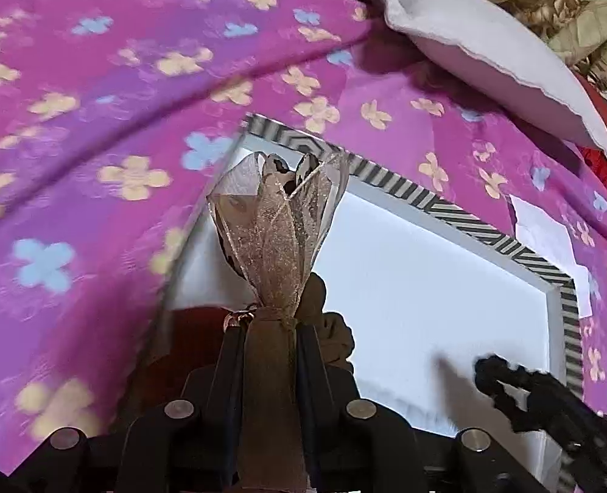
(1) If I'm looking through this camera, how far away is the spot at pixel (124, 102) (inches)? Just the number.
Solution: 8.8
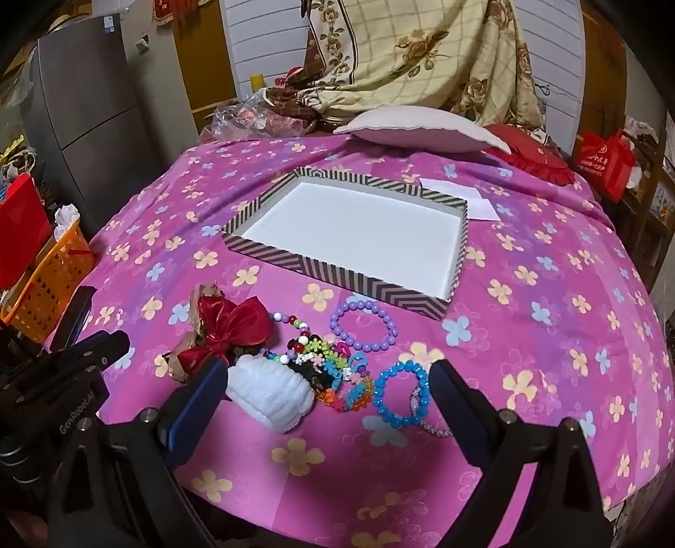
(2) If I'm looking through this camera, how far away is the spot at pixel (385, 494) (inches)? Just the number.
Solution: 6.5
